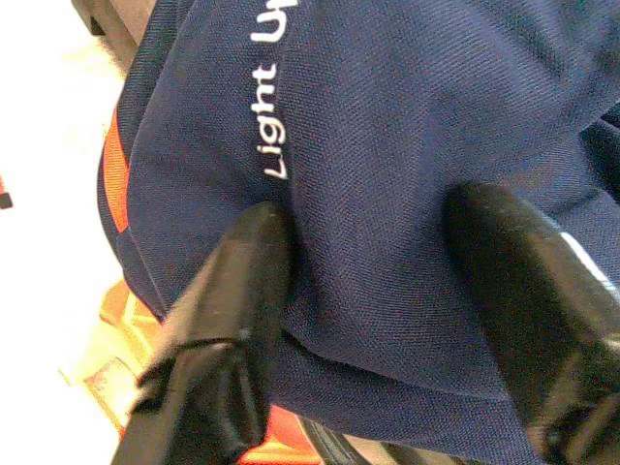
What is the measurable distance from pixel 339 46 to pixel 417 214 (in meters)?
0.040

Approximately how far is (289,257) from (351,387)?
0.041m

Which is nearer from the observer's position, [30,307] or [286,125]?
[286,125]

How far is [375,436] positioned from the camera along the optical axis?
10.3 cm

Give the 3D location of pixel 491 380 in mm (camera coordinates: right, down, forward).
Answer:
(40, 33, 86)

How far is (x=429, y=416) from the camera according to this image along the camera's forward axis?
0.098 metres

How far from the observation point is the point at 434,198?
91 mm

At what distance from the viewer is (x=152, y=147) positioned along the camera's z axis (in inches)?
4.63

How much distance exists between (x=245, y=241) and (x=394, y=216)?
3.3 cm

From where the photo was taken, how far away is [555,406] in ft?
0.201

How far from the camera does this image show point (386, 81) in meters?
0.080

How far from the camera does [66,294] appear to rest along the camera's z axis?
2.478ft

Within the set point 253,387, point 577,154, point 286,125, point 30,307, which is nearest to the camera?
point 253,387

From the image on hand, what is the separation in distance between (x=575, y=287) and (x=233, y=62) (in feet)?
0.284

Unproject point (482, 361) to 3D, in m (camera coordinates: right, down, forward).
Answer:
(0.038, 0.029, 0.087)

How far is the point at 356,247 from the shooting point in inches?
3.40

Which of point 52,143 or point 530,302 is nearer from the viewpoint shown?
point 530,302

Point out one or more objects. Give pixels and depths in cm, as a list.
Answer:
- shirt (387, 137): 8.3 cm
